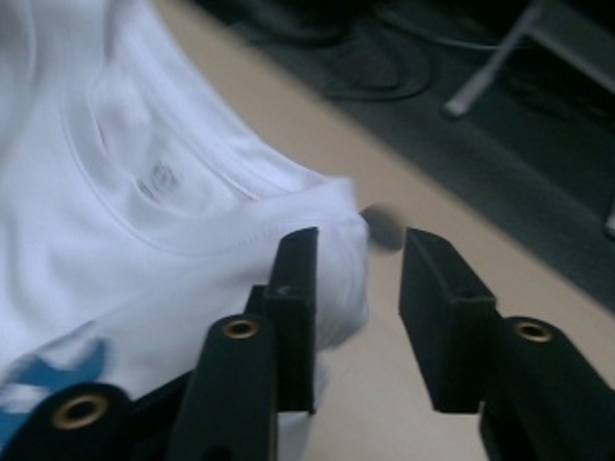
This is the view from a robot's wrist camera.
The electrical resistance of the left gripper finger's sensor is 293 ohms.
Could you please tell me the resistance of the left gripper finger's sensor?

293 ohms.

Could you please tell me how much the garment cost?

Sorry, I can't tell its price from the photo.

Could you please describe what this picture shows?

A white T-shirt with a blue print lies on a light tan table, with a black two-fingered gripper in front of it and a dark floor with cables beyond.

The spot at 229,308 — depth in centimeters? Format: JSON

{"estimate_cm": 28.0}

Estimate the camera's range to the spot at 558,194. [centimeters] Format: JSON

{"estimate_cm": 127.9}

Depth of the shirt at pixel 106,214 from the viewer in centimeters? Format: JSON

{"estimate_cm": 29.6}

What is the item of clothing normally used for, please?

Wearing on the upper body.

